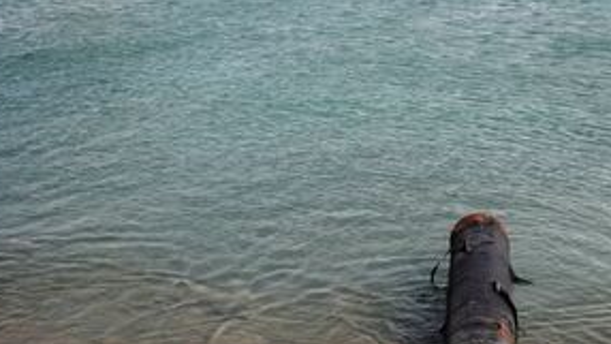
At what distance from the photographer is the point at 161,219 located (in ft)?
34.4

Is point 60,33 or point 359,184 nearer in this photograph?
point 359,184

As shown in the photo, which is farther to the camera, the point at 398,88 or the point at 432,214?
the point at 398,88

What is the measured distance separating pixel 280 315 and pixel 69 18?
2208 cm

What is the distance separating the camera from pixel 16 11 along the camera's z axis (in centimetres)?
2897

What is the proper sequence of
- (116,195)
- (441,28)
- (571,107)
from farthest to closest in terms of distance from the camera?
(441,28) → (571,107) → (116,195)

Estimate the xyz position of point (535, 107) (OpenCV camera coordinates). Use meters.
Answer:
(4.52, -1.27, 14.07)

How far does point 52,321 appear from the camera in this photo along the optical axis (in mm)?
8176

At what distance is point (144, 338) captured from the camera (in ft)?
25.3

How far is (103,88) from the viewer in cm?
1759

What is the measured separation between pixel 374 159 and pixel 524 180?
2.58m

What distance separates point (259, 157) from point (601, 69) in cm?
888

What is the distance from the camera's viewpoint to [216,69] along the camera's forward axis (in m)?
19.1

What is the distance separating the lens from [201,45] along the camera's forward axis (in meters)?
22.1

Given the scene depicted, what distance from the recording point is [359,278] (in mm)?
8486

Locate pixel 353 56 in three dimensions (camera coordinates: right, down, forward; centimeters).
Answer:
(130, -306, 1966)

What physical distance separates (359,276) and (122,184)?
15.5 feet

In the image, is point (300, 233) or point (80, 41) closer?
point (300, 233)

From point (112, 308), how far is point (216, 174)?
4014 millimetres

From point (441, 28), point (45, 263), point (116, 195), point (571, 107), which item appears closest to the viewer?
point (45, 263)

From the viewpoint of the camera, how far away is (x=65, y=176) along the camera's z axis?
12297 mm

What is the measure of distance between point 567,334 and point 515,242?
202cm

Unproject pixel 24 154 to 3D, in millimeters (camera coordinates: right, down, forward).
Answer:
(-4488, -303, 13373)
